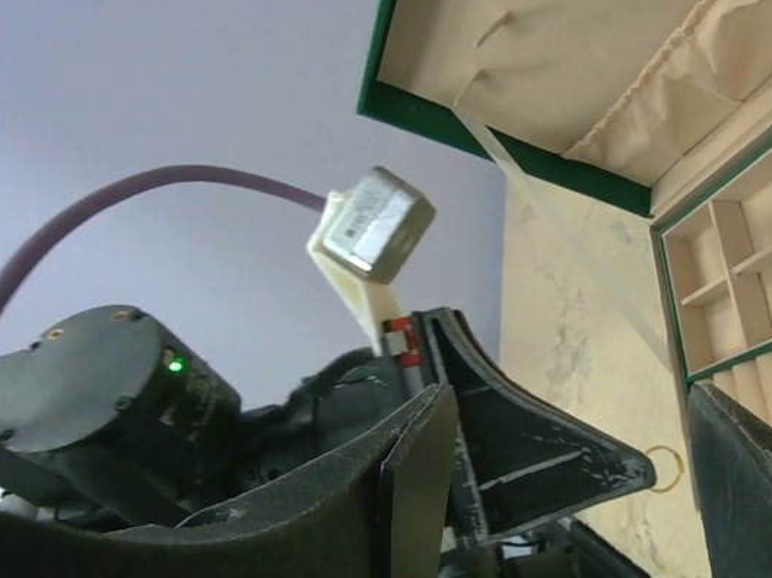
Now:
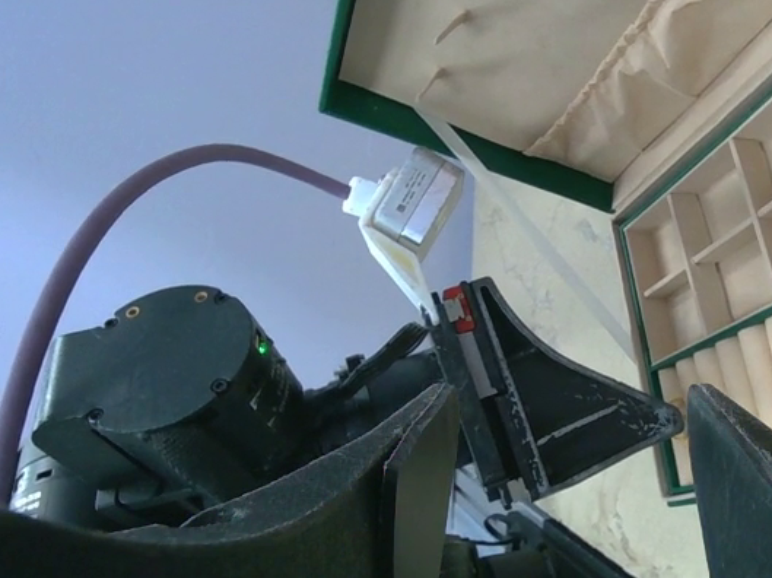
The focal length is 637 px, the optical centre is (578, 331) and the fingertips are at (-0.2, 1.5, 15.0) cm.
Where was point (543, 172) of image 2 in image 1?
[579, 175]
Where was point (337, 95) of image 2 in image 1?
[375, 96]
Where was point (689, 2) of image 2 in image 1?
[739, 5]
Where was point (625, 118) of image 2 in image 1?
[667, 123]
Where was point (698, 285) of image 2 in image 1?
[739, 296]
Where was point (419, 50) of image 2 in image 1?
[459, 52]
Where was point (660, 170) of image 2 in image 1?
[701, 176]
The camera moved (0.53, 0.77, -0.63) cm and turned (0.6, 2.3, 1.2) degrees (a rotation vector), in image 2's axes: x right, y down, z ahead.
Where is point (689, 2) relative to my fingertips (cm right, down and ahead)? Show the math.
In image 1: (739, 5)
Lens distortion: small
Without the rotation = (739, 5) rotated by (-0.6, -2.3, -1.2) degrees = (705, 13)
Shift in x = 705 − 689 = 16 px
Pixels from centre = 705 − 578 = 127 px
Depth = (focal length × move right − pixels from centre × move ahead) ÷ shift = (637 × 0.53 − 127 × (-0.63)) ÷ 16 = (337.61 − (-80.01)) ÷ 16 = 417.62 ÷ 16 = 26.1 cm
Right of the camera ≈ 4.6 cm
Down from the camera ≈ -13.7 cm
From the fingertips = (right, down, depth) − fingertips = (4.6, -13.7, 26.1) − (-0.2, 1.5, 15.0) = (4.8, -15.2, 11.1) cm
Between the fingers? no
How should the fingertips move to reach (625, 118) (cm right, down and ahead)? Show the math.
In image 1: (667, 123)
Lens distortion: small
Without the rotation = (667, 123) rotated by (-0.6, -2.3, -1.2) degrees = (637, 130)
Shift in x = 637 − 625 = 12 px
Pixels from centre = 637 − 578 = 59 px
Depth = (focal length × move right − pixels from centre × move ahead) ÷ shift = (637 × 0.53 − 59 × (-0.63)) ÷ 12 = (337.61 − (-37.17)) ÷ 12 = 374.78 ÷ 12 = 31.2 cm
Right of the camera = (x − centre x) × depth ÷ focal length = (625 − 578) × 31.2 ÷ 637 = 2.3 cm
Down from the camera = (y − centre y) × depth ÷ focal length = (118 − 331) × 31.2 ÷ 637 = -10.4 cm
From the fingertips = (right, down, depth) − fingertips = (2.3, -10.4, 31.2) − (-0.2, 1.5, 15.0) = (2.5, -11.9, 16.2) cm
Between the fingers? no
